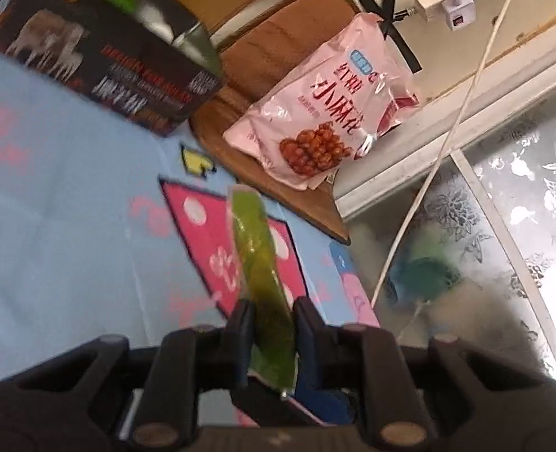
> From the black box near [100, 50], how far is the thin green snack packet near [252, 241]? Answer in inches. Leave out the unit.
8.6
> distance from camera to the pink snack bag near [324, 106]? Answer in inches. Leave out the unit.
19.0
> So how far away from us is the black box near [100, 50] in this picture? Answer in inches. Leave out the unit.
10.9
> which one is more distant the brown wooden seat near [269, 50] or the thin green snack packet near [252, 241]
brown wooden seat
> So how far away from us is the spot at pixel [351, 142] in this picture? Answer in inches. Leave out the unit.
21.5
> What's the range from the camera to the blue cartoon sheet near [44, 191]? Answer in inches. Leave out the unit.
8.8
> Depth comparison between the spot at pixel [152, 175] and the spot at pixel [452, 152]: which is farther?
spot at pixel [452, 152]
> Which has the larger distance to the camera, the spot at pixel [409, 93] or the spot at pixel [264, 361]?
spot at pixel [409, 93]
